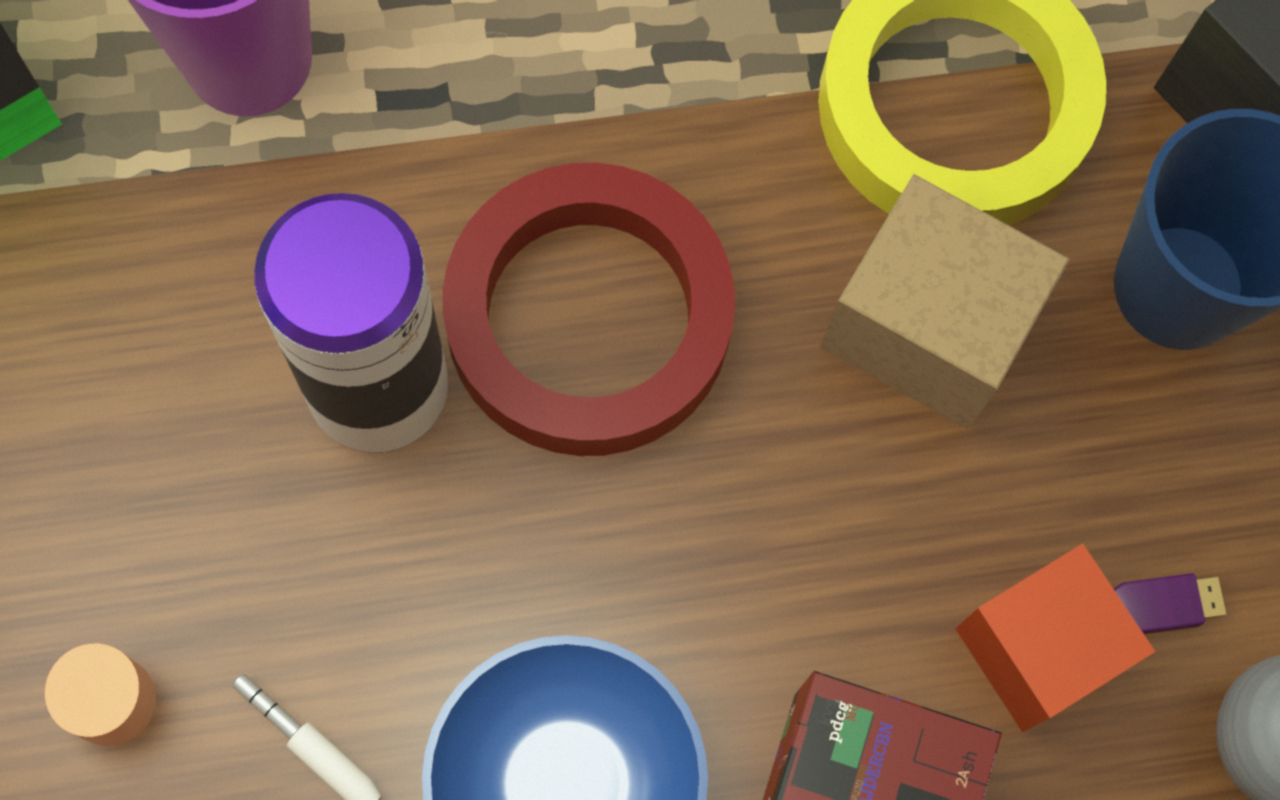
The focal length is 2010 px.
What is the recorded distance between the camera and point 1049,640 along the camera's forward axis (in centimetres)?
69.2

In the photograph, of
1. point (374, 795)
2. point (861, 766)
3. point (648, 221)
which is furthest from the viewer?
point (648, 221)

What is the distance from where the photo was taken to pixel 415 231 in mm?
773

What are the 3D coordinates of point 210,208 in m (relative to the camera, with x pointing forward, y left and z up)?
(0.773, 0.165, 0.074)

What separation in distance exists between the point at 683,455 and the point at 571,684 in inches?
3.80

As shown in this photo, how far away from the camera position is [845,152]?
769 millimetres

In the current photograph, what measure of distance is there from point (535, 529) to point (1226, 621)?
0.844 feet

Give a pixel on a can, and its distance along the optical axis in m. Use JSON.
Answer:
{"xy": [354, 319], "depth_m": 0.622}

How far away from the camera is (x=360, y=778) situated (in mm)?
705

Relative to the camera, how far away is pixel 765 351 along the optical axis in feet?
2.50

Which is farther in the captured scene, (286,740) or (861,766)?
(286,740)

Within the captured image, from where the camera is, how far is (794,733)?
664 millimetres

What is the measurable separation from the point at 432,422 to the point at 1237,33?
1.071 feet

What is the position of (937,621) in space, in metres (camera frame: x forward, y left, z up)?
(0.737, -0.109, -0.081)

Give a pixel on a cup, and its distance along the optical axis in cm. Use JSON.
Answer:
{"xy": [1206, 232], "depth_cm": 77.6}

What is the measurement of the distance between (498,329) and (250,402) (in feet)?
0.32

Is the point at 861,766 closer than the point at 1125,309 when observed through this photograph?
Yes

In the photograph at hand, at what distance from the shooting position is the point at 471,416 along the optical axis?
2.471 ft

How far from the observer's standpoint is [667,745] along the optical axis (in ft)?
2.33
